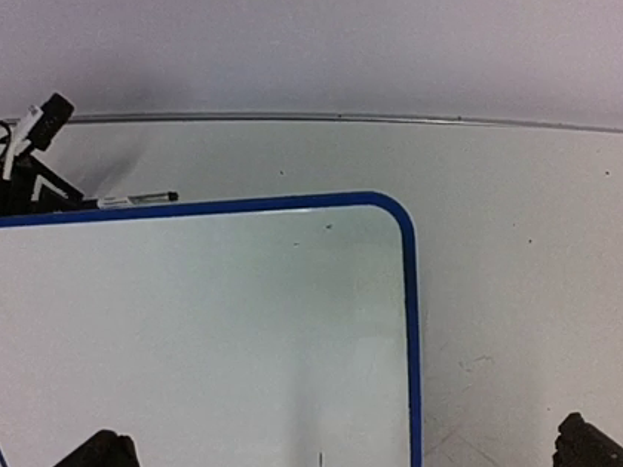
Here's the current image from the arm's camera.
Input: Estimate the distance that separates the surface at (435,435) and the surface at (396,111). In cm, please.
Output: That's roughly 42.2 centimeters.
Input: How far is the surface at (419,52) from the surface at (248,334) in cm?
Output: approx 43.9 centimeters
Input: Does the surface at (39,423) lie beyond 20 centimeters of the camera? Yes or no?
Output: yes
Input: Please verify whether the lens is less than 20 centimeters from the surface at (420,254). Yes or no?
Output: no
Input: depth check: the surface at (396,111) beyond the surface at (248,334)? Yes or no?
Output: yes
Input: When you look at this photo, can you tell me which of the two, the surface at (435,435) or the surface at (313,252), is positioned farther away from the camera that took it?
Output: The surface at (435,435), it's more distant.
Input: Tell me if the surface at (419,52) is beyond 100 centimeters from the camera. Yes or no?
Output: no
